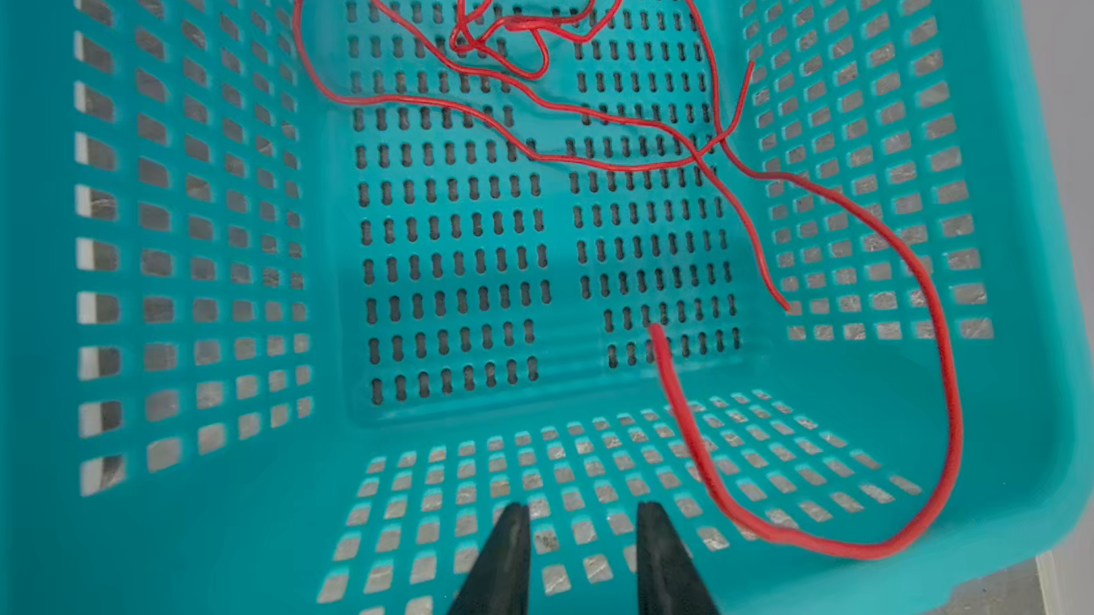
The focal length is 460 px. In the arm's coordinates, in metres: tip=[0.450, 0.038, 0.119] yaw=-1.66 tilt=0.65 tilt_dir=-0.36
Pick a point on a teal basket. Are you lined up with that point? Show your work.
Teal basket: at (289, 322)
Where the gripper would land, going straight down: (539, 455)
Error right in the picture ≈ -0.085 m
Error up in the picture ≈ 0.043 m
Picture right, in the arm's axes = (cos(yaw), sin(yaw)) = (cos(-1.66), sin(-1.66)) = (-0.089, -0.996)
Picture up, in the arm's axes = (-sin(yaw), cos(yaw)) = (0.996, -0.089)
Move = error right × picture right + error up × picture up = -0.085 × (-0.089, -0.996) + 0.043 × (0.996, -0.089) = (0.050, 0.081) m
Target = tip + move = (0.450, 0.038) + (0.050, 0.081) = (0.500, 0.119) m
Distance to move = √(0.050² + 0.081²) = 0.095 m
Lined up (within 0.02 m)? 0.095 ≥ 0.02, so no
